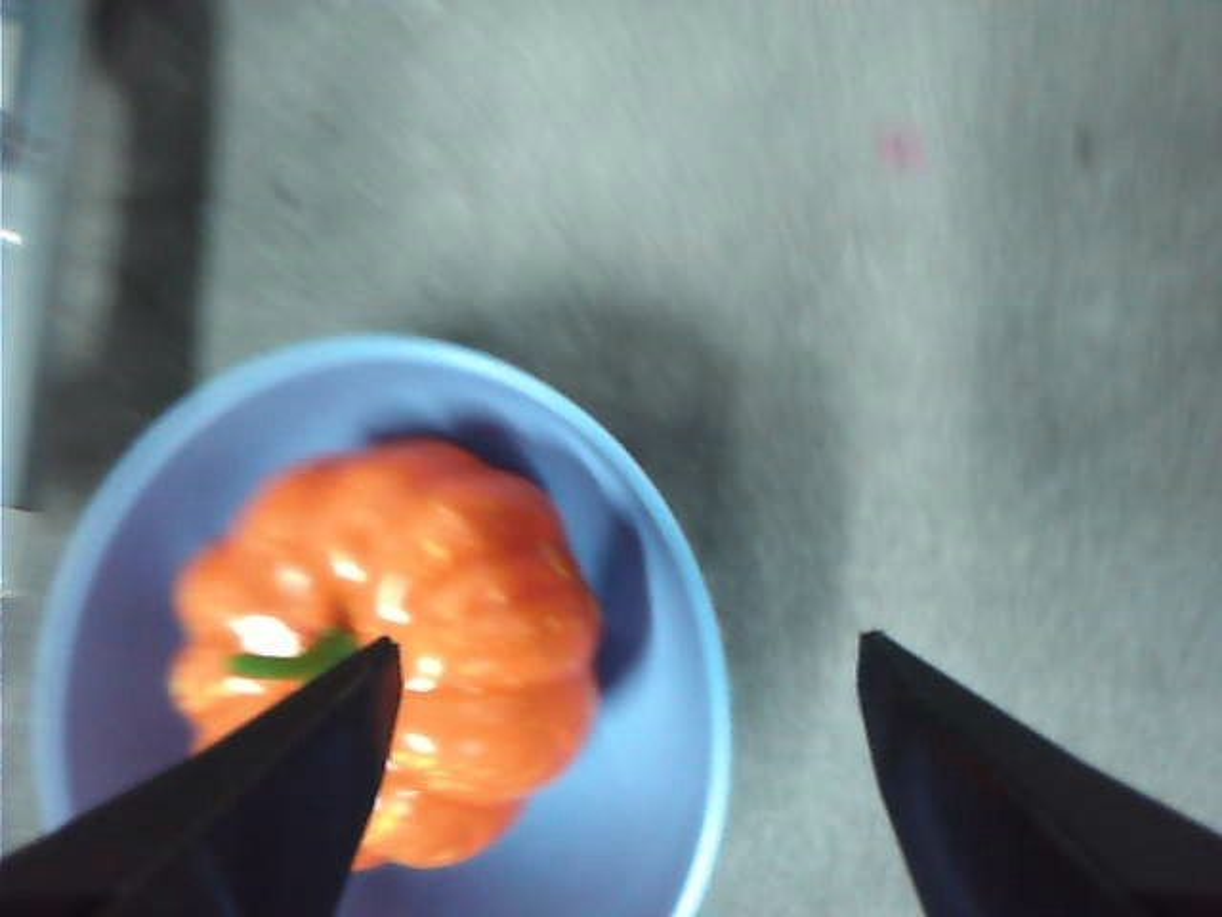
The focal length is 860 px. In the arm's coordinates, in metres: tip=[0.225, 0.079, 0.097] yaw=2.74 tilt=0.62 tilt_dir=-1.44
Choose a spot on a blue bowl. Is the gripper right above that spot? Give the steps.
Blue bowl: at (617, 839)
Spot straight below the gripper: (696, 647)
Offset right in the picture ≈ -0.021 m
Offset up in the picture ≈ -0.039 m
Picture right, in the arm's axes = (cos(yaw), sin(yaw)) = (cos(2.74), sin(2.74)) = (-0.920, 0.391)
Picture up, in the arm's axes = (-sin(yaw), cos(yaw)) = (-0.391, -0.920)
Move = offset right · picture right + offset up · picture up = -0.021 · (-0.920, 0.391) + (-0.039) · (-0.391, -0.920) = (0.035, 0.028) m
New position = tip + move = (0.225, 0.079) + (0.035, 0.028) = (0.260, 0.107) m
Length of the move = √(0.035² + 0.028²) = 0.045 m
Lined up (within 0.02 m)? 0.045 ≥ 0.02, so no
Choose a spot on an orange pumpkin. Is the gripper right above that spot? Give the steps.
Orange pumpkin: at (422, 545)
Spot straight below the gripper: (696, 647)
Offset right in the picture ≈ -0.042 m
Offset up in the picture ≈ 0.018 m
Picture right, in the arm's axes = (cos(yaw), sin(yaw)) = (cos(2.74), sin(2.74)) = (-0.920, 0.391)
Picture up, in the arm's axes = (-sin(yaw), cos(yaw)) = (-0.391, -0.920)
Move = offset right · picture right + offset up · picture up = -0.042 · (-0.920, 0.391) + 0.018 · (-0.391, -0.920) = (0.032, -0.033) m
New position = tip + move = (0.225, 0.079) + (0.032, -0.033) = (0.257, 0.046) m
Length of the move = √(0.032² + (-0.033)²) = 0.046 m
Lined up (within 0.02 m)? 0.046 ≥ 0.02, so no
